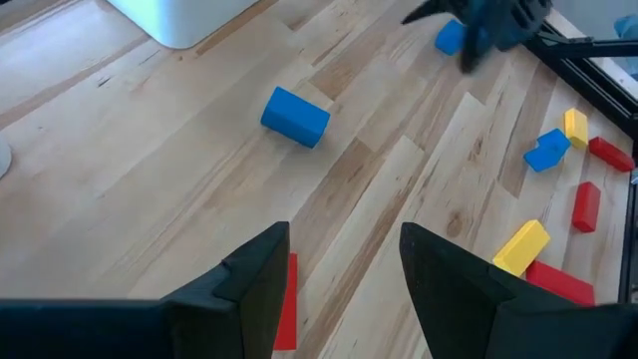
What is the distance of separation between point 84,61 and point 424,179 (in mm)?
368

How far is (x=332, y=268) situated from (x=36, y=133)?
27.7cm

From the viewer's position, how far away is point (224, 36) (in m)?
0.356

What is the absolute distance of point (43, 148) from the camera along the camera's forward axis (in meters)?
0.260

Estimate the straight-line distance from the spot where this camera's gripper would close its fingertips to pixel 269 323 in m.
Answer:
0.042

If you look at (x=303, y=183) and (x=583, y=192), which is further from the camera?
(x=583, y=192)

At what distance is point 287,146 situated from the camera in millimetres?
337

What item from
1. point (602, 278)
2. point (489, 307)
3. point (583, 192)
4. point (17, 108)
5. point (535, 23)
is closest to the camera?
point (489, 307)

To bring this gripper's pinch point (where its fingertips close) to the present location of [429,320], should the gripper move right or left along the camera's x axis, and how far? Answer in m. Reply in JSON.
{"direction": "right", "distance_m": 0.019}

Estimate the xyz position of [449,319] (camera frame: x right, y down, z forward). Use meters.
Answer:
(0.031, 0.033, 0.077)

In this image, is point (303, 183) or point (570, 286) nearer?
point (303, 183)

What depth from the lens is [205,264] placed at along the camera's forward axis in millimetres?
273

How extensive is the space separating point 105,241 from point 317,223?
0.180 metres

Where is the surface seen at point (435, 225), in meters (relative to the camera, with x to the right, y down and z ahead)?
(0.129, 0.049, 0.365)

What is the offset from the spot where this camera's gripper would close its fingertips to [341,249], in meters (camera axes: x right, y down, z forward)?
(0.010, 0.047, 0.210)

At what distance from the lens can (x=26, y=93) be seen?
0.882 feet

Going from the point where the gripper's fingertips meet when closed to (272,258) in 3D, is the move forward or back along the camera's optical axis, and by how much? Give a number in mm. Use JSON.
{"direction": "back", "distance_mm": 31}

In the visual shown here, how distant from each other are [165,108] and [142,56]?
0.061 meters

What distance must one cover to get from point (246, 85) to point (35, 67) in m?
0.181

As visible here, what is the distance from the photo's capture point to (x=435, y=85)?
44.8cm

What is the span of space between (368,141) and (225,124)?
0.521 ft

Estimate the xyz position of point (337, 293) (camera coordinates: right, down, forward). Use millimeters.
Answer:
(15, 104, 303)

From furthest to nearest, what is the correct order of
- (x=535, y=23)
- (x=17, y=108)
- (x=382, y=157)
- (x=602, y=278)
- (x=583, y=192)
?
(x=583, y=192), (x=602, y=278), (x=382, y=157), (x=17, y=108), (x=535, y=23)

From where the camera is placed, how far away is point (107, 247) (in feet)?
0.829

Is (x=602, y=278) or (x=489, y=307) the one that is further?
(x=602, y=278)

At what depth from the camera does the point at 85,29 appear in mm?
304

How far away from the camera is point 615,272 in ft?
1.450
